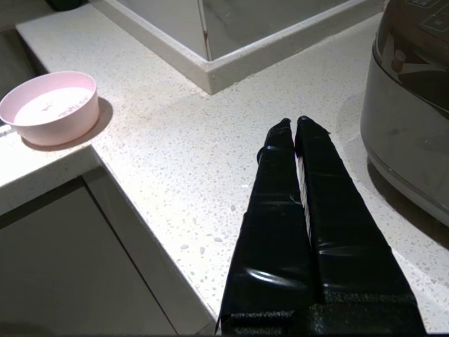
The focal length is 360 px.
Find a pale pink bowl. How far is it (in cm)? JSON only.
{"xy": [41, 109], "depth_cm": 48.4}
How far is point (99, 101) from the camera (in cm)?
52.2
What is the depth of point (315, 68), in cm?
55.8
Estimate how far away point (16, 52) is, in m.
0.755
